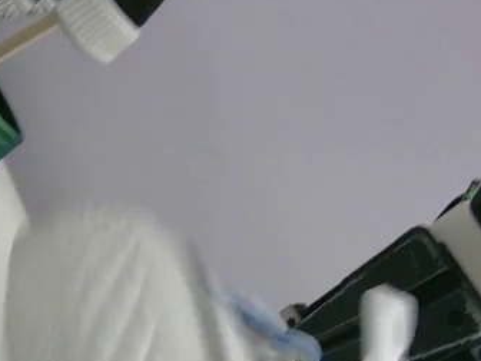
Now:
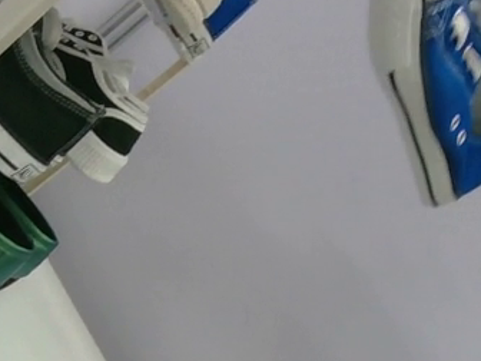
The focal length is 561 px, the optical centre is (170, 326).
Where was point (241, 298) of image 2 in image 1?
[235, 245]
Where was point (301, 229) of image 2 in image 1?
[321, 173]
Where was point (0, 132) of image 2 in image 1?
out of view
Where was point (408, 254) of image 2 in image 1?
hidden
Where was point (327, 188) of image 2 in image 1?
[361, 127]
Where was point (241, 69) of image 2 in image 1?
out of view
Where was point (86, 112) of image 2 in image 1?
out of view
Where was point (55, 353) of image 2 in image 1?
[0, 283]
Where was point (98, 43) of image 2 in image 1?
out of view
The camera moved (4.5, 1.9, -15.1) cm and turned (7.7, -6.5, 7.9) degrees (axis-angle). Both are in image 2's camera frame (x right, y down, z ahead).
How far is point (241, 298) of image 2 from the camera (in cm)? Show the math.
Match in image 1: (235, 245)
Lens distortion: small
Corrected for the turn = (235, 245) rotated by (-7.7, 6.5, -7.9) degrees = (293, 307)
Parallax in x = 293 - 241 = 52 px
Pixels from centre = 293 - 170 = 123 px
Depth = (focal length · move right - pixels from centre · move ahead) / parallax = (561 · 4.5 - 123 · (-15.1)) / 52 = (2524.5 - (-1857.3)) / 52 = 4381.8 / 52 = 84.3 cm
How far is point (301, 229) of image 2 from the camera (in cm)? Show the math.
Match in image 1: (321, 173)
Lens distortion: small
Corrected for the turn = (321, 173) rotated by (-7.7, 6.5, -7.9) degrees = (368, 224)
Parallax in x = 368 - 301 = 67 px
Pixels from centre = 368 - 170 = 198 px
Depth = (focal length · move right - pixels from centre · move ahead) / parallax = (561 · 4.5 - 198 · (-15.1)) / 67 = (2524.5 - (-2989.8)) / 67 = 5514.3 / 67 = 82.3 cm
